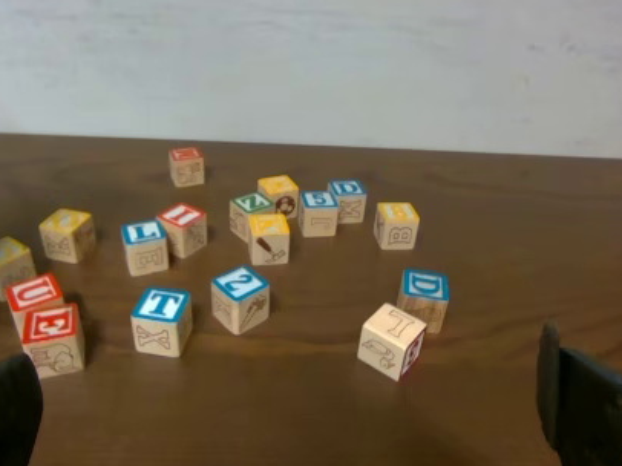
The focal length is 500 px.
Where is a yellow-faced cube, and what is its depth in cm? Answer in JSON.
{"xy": [66, 227], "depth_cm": 38.4}
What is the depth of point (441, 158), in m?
0.61
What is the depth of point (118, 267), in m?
0.40
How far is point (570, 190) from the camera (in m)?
0.55
